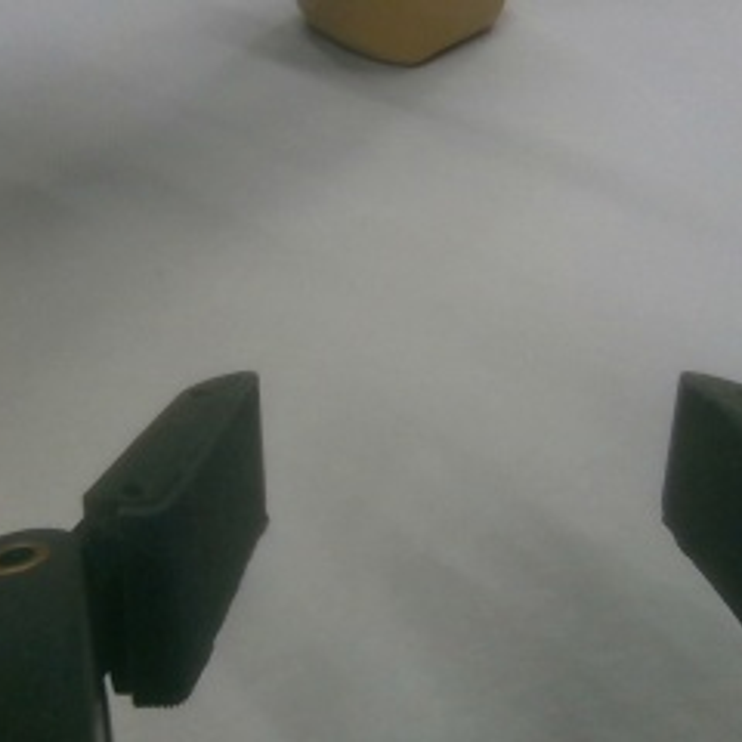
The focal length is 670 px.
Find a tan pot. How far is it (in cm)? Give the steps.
Position in the image: (400, 32)
Opposite edges: (319, 32), (480, 32)
Apparent size = 480 − 319 = 161 px
Actual size ≈ 6.0 cm
Distance from the camera = focal length × actual size ÷ apparent size = 670 × 6.0 ÷ 161 = 25.0 cm
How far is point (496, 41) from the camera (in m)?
0.25
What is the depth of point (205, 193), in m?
0.21
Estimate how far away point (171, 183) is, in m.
0.21
